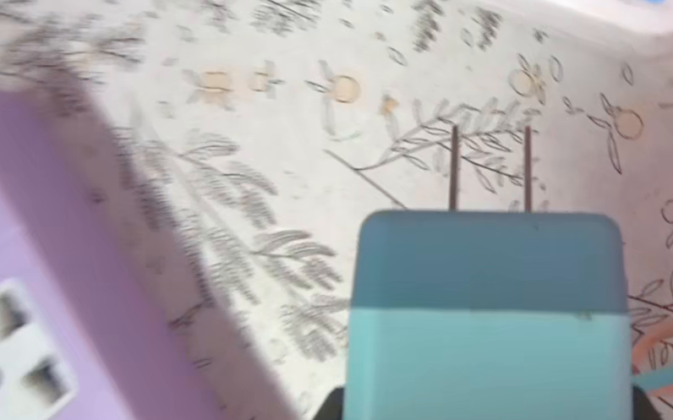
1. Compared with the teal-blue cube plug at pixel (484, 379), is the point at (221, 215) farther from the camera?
yes
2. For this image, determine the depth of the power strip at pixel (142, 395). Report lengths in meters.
I'd say 0.171 m.
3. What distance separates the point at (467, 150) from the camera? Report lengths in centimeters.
It's roughly 16.9 cm from the lens.
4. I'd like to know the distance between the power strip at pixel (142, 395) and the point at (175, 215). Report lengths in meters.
About 0.049 m, straight-line.
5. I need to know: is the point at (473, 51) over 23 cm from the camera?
no
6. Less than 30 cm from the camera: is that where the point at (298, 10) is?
yes
